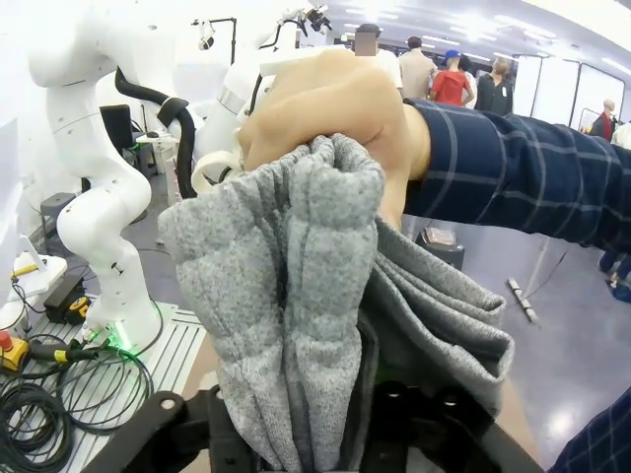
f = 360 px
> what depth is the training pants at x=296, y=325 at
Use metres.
approx. 0.08 metres
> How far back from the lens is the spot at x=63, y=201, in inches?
approx. 91 inches
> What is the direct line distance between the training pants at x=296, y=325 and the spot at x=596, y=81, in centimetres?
approx. 531 centimetres
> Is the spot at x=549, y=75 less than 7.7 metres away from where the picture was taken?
yes
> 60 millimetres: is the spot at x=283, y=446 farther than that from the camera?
yes
